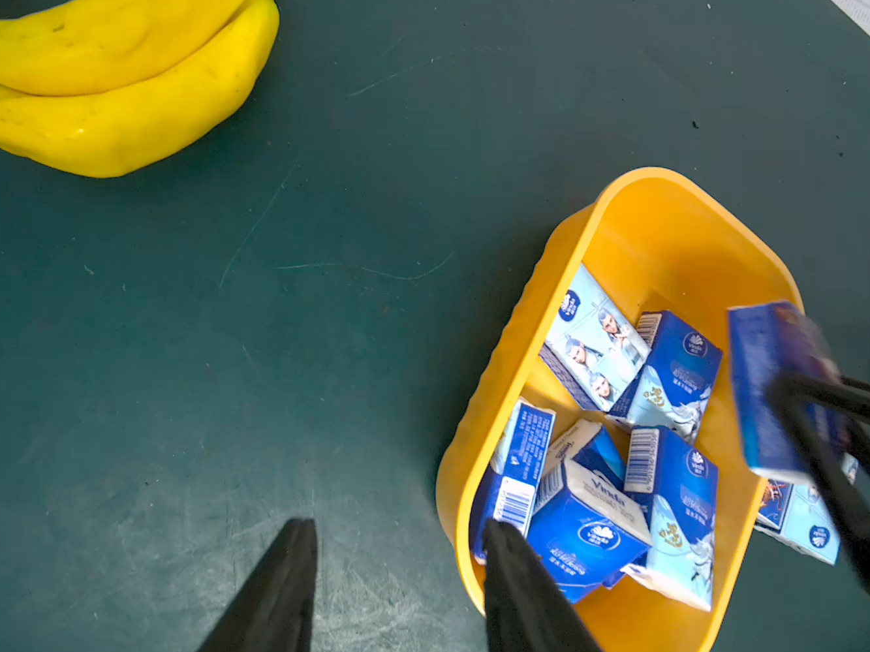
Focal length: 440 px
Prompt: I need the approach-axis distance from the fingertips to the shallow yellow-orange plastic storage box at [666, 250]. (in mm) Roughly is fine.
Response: 217 millimeters

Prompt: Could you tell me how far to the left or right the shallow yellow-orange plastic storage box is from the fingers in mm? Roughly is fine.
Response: right 179 millimeters

